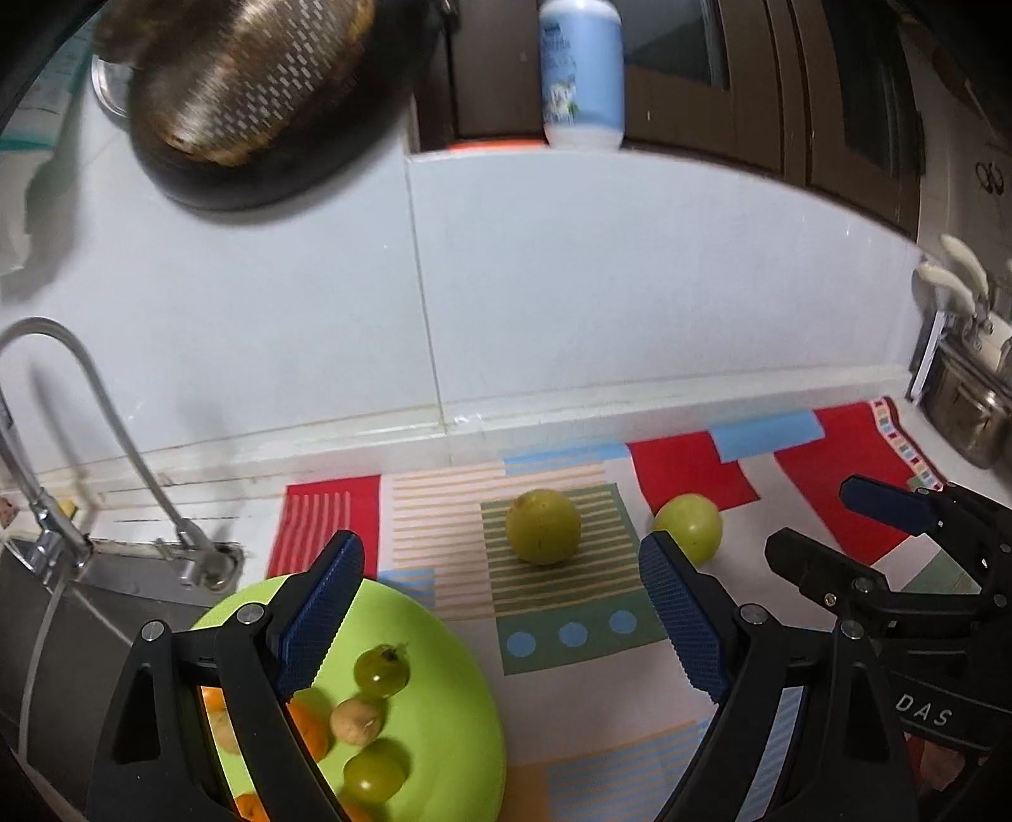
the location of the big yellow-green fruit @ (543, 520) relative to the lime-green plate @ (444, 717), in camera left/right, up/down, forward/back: 5.4 cm to the right, 9.1 cm up and 7.1 cm forward
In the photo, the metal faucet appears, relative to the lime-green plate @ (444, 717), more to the left.
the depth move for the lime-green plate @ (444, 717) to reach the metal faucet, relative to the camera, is farther
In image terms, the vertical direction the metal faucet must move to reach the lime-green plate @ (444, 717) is down.
